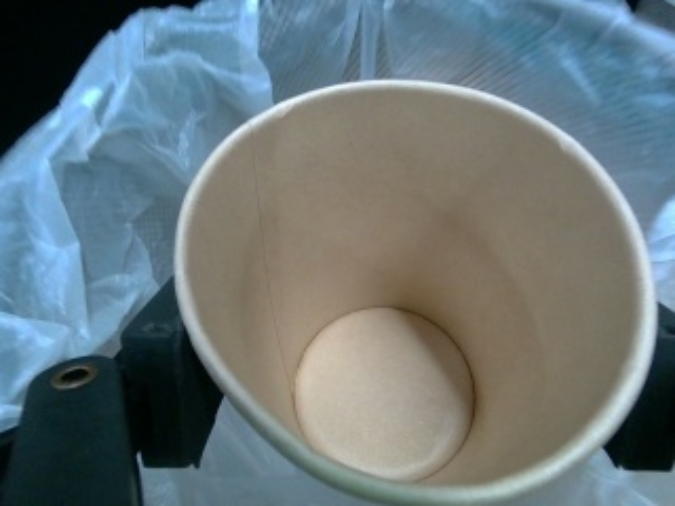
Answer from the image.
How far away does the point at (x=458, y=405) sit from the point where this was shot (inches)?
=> 5.7
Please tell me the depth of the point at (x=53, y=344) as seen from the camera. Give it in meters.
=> 0.124
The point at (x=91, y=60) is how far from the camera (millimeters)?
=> 174
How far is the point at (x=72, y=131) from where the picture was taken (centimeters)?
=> 15.8
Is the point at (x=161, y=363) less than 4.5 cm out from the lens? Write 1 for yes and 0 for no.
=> 0
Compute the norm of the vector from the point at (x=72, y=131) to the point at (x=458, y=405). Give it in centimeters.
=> 15.9
